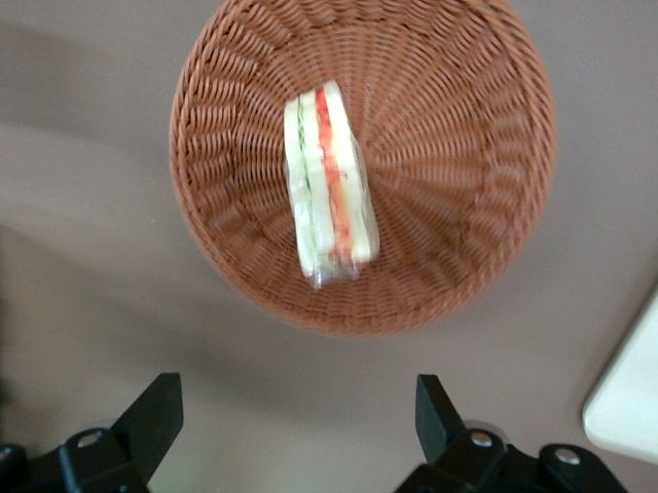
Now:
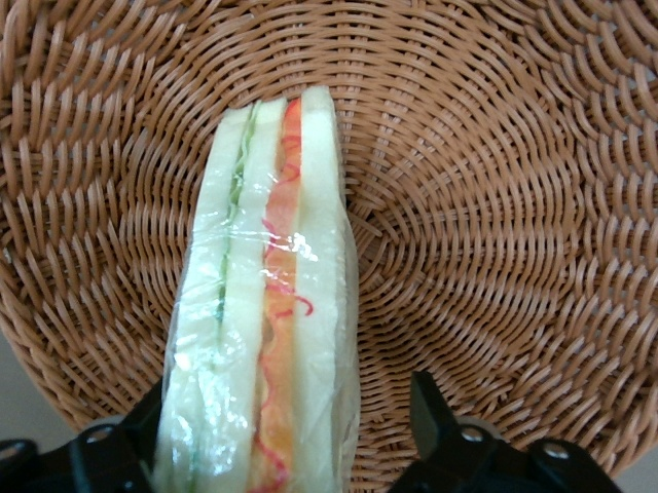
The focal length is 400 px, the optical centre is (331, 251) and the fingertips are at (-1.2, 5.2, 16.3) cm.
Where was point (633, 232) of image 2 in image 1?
[508, 126]
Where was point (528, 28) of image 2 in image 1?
[431, 31]
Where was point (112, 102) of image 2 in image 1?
[226, 110]
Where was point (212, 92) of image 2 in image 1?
[276, 95]
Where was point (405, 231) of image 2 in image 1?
[387, 147]
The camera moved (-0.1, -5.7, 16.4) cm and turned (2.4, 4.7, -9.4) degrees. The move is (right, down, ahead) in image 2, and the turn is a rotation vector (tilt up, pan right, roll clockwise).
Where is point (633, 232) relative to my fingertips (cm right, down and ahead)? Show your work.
Same point in image 1: (508, 126)
Lens distortion: small
With the camera's turn undone = (508, 126) rotated by (-2.4, -4.7, 9.4) degrees = (484, 174)
Parallax in x = 484 - 633 = -149 px
Pixels from centre = 484 - 331 = 153 px
Depth = (focal length × move right - pixels from centre × move ahead) / parallax = (400 × (-0.1) - 153 × 16.4) / (-149) = (-40 - 2509.2) / (-149) = -2549.2 / (-149) = 17.1 cm
Right of the camera = (x - centre x) × depth / focal length = (633 - 331) × 17.1 / 400 = 12.9 cm
Down from the camera = (y - centre y) × depth / focal length = (232 - 251) × 17.1 / 400 = -0.8 cm
From the fingertips = (right, down, depth) - fingertips = (12.9, -0.8, 17.1) - (-1.2, 5.2, 16.3) = (14.1, -6.0, 0.8) cm
Between the fingers? no
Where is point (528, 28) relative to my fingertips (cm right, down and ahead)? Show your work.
Same point in image 1: (431, 31)
Lens distortion: small
With the camera's turn undone = (431, 31) rotated by (-2.4, -4.7, 9.4) degrees = (427, 72)
Parallax in x = 427 - 528 = -101 px
Pixels from centre = 427 - 331 = 96 px
Depth = (focal length × move right - pixels from centre × move ahead) / parallax = (400 × (-0.1) - 96 × 16.4) / (-101) = (-40 - 1574.4) / (-101) = -1614.4 / (-101) = 16.0 cm
Right of the camera ≈ 7.9 cm
Down from the camera ≈ -9.1 cm
From the fingertips = (right, down, depth) - fingertips = (7.9, -9.1, 16.0) - (-1.2, 5.2, 16.3) = (9.1, -14.3, -0.3) cm
Between the fingers? no
